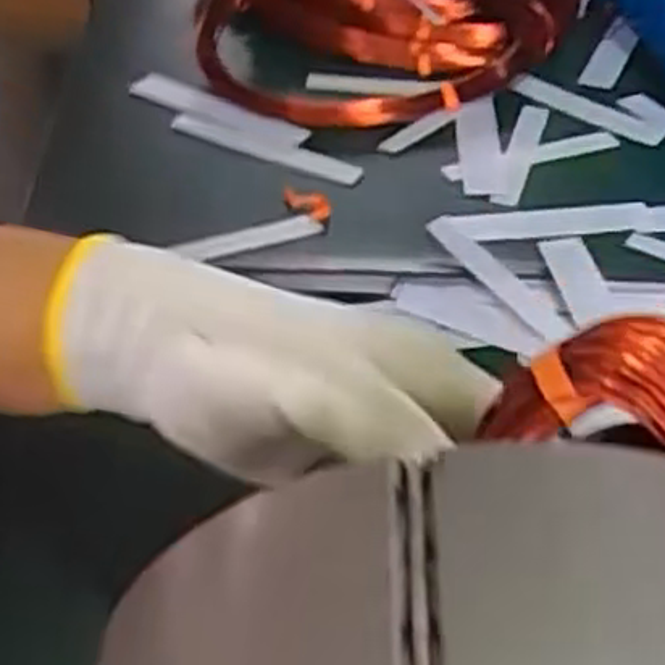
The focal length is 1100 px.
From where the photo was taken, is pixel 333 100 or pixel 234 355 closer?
pixel 234 355

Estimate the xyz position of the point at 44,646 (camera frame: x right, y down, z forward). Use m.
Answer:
(-0.092, 0.101, 0.369)

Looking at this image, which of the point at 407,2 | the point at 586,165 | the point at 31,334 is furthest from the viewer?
the point at 407,2

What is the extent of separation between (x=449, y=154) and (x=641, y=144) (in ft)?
0.376

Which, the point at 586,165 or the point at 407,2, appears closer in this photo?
the point at 586,165

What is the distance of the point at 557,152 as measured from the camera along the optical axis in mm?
606

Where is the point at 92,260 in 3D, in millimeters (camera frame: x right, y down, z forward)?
(-76, -23, 356)

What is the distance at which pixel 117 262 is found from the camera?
353 mm

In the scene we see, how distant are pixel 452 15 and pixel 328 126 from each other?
0.507ft

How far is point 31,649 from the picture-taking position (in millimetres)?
368

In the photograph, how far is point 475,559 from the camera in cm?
17.5

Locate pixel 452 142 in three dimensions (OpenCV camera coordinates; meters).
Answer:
(0.067, -0.106, 0.605)

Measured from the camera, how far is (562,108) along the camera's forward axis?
2.112 ft

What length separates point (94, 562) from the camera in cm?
39.0

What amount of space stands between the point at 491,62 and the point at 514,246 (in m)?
0.186

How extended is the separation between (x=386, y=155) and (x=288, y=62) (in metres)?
0.132

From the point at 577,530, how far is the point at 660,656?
23 mm

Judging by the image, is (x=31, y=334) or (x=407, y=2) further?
(x=407, y=2)

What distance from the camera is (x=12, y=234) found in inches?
14.59

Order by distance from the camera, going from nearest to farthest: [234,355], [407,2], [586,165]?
[234,355] → [586,165] → [407,2]

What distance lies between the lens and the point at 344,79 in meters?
0.656

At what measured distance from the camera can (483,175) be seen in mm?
575

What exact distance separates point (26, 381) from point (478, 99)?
360 mm
